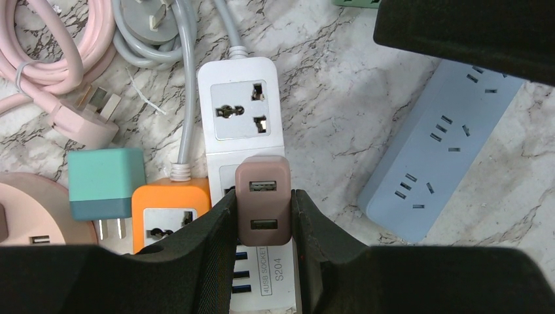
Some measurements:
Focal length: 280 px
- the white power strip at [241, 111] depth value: 17.1 centimetres
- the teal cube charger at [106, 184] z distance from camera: 17.8 centimetres
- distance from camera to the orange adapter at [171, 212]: 17.6 centimetres
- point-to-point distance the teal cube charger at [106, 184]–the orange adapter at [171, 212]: 4.6 centimetres
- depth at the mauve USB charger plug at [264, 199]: 13.2 centimetres
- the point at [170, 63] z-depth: 17.9 centimetres
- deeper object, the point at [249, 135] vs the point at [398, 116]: the point at [398, 116]
